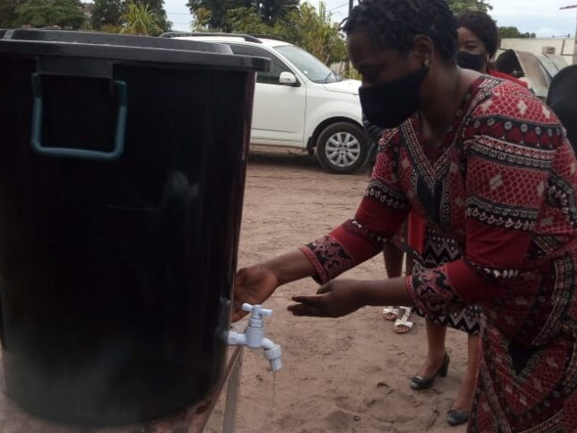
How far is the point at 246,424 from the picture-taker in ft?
9.08

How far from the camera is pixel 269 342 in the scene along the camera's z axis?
63.4 inches

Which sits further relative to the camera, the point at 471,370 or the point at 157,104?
the point at 471,370

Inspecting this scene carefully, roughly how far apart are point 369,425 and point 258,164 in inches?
256

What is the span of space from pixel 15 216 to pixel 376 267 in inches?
148

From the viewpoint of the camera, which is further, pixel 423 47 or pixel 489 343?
pixel 489 343

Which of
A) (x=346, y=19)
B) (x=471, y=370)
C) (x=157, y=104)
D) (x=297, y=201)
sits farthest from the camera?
(x=297, y=201)

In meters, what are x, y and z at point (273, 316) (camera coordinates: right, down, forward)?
(-0.08, 0.57, 3.87)

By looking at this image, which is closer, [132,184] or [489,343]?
[132,184]

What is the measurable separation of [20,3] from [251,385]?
1238 inches

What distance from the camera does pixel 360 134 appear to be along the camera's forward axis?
7.98 m

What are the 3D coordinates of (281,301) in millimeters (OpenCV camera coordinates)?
(-40, 512, 4095)

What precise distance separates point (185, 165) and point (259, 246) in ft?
12.7

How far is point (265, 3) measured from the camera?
30257 mm

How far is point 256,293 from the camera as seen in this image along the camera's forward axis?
1744 mm

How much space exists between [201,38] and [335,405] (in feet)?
18.7

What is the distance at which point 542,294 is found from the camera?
1455 millimetres

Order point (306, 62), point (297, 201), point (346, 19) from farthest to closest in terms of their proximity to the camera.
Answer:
point (306, 62)
point (297, 201)
point (346, 19)

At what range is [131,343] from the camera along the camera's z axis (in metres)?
1.29

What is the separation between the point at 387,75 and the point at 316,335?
8.16ft

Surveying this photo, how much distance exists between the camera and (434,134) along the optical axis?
1453 mm

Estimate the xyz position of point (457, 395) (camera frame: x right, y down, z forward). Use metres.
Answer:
(0.74, 0.78, 2.94)

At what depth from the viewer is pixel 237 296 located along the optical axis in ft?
5.71
